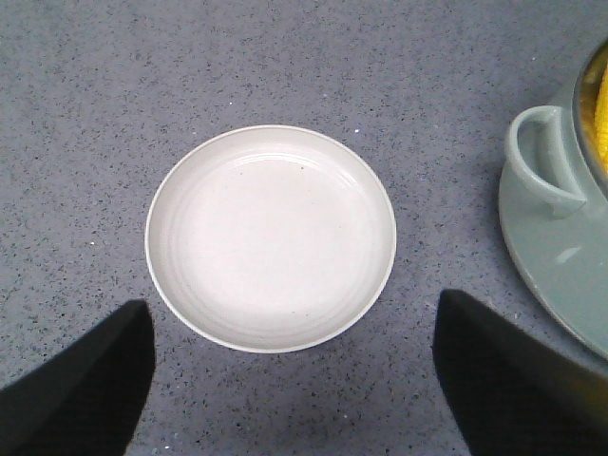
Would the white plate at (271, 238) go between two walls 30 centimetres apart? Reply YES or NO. YES.
